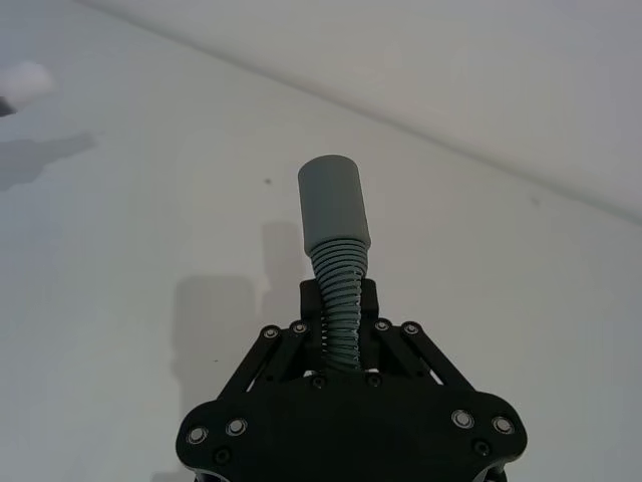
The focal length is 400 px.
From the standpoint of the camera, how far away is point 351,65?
37.7 centimetres

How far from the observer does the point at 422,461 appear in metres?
0.095

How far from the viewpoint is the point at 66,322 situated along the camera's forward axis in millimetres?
220

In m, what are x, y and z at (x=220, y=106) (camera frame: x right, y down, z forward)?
(-0.087, -0.113, 0.331)

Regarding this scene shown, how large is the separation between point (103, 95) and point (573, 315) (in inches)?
15.50

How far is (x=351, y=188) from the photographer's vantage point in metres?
0.175

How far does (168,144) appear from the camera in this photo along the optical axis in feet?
0.988

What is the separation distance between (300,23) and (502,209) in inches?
9.68

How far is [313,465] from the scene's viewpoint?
9.5 centimetres

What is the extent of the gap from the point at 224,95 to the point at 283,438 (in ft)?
1.005

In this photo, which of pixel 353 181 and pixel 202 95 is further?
pixel 202 95

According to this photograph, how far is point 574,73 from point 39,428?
0.431 metres

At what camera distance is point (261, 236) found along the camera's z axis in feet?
0.877

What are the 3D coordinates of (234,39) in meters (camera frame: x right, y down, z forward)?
(-0.089, -0.202, 0.393)

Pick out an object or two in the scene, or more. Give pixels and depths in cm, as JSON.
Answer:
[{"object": "ribs", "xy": [338, 272], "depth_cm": 16.3}, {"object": "grey cuff", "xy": [333, 201], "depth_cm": 17.2}]

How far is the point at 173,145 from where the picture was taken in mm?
301

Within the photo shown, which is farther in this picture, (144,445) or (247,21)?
(247,21)

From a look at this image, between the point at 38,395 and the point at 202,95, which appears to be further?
the point at 202,95
